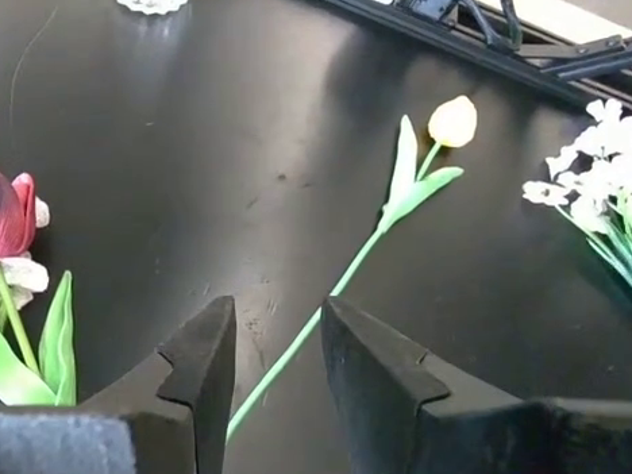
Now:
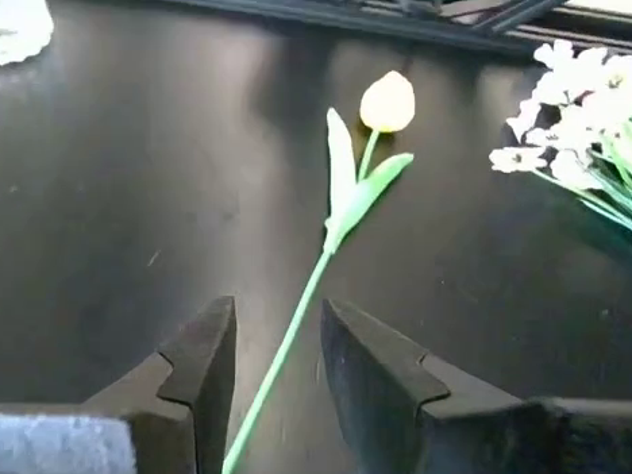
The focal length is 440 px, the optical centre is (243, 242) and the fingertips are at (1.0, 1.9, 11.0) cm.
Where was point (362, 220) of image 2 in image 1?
[409, 214]
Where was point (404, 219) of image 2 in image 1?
[443, 220]
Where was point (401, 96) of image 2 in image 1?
[466, 119]
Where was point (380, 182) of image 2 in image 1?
[431, 186]
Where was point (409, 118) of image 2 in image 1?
[468, 139]
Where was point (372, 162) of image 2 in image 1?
[429, 168]
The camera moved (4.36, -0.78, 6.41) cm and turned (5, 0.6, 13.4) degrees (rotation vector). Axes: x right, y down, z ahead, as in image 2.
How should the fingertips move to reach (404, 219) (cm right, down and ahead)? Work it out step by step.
Match in image 1: (443, 220)
Lens distortion: small
Corrected for the turn = (443, 220) rotated by (-5, -0.6, -13.4) degrees = (431, 213)
Disparity in x = 431 − 404 = 27 px
Pixels from centre = 431 − 243 = 188 px
Depth = (focal length × move right − pixels from centre × move ahead) ÷ disparity = (440 × 4.36 − 188 × 6.41) ÷ 27 = (1918.4 − 1205.08) ÷ 27 = 713.32 ÷ 27 = 26.4 cm
Right of the camera = (x − centre x) × depth ÷ focal length = (404 − 243) × 26.4 ÷ 440 = 9.7 cm
Down from the camera = (y − centre y) × depth ÷ focal length = (219 − 242) × 26.4 ÷ 440 = -1.4 cm
Offset = (right, down, depth) − fingertips = (9.7, -1.4, 26.4) − (1.0, 1.9, 11.0) = (8.7, -3.3, 15.4) cm
Between the fingers? no
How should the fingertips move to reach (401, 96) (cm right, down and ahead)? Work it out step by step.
Match in image 1: (466, 119)
Lens distortion: small
Corrected for the turn = (466, 119) rotated by (-5, -0.6, -13.4) degrees = (426, 114)
Disparity in x = 426 − 401 = 25 px
Pixels from centre = 426 − 243 = 183 px
Depth = (focal length × move right − pixels from centre × move ahead) ÷ disparity = (440 × 4.36 − 183 × 6.41) ÷ 25 = (1918.4 − 1173.03) ÷ 25 = 745.37 ÷ 25 = 29.8 cm
Right of the camera ≈ 10.8 cm
Down from the camera ≈ -10.0 cm
Offset = (right, down, depth) − fingertips = (10.8, -10.0, 29.8) − (1.0, 1.9, 11.0) = (9.8, -11.9, 18.8) cm
Between the fingers? no
